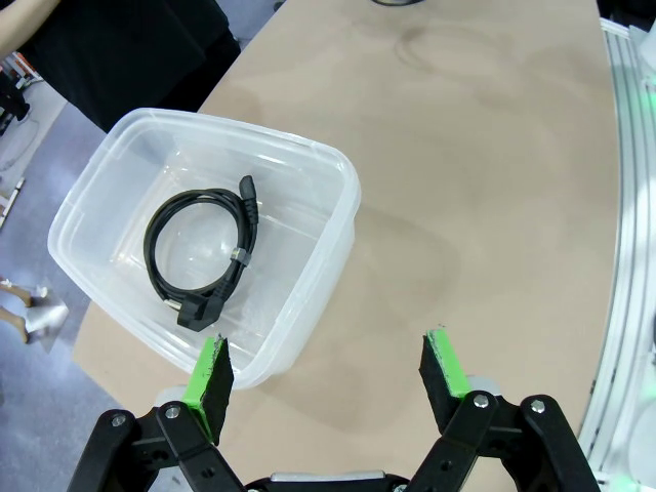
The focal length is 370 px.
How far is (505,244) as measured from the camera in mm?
351

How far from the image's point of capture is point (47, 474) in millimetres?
1280

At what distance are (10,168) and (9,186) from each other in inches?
9.91

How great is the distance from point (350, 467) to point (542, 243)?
0.962 feet

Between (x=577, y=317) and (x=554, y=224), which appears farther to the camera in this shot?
(x=554, y=224)

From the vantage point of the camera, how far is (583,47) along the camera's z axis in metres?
0.426

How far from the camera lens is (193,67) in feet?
2.118

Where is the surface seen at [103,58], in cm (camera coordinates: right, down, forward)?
(-39.1, -33.7, 50.2)

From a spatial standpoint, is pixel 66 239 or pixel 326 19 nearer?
pixel 66 239

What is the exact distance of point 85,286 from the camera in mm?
317

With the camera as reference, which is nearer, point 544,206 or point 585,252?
point 585,252

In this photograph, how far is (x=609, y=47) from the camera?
0.586m

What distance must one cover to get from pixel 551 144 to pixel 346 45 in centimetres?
33.6

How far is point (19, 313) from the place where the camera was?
171.7 centimetres

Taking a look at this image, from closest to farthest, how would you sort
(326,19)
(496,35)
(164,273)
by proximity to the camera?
(164,273), (496,35), (326,19)

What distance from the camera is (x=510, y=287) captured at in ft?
1.096

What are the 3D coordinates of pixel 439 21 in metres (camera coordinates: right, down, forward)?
(0.180, -0.373, 0.501)

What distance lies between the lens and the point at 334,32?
0.536 metres

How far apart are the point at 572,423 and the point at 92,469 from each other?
0.369 metres

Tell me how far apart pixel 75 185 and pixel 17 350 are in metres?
2.095

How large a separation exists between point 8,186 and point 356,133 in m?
3.332

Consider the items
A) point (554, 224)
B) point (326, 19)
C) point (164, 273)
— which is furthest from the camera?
point (326, 19)

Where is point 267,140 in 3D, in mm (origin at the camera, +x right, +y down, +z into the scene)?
(-55, -102, 326)
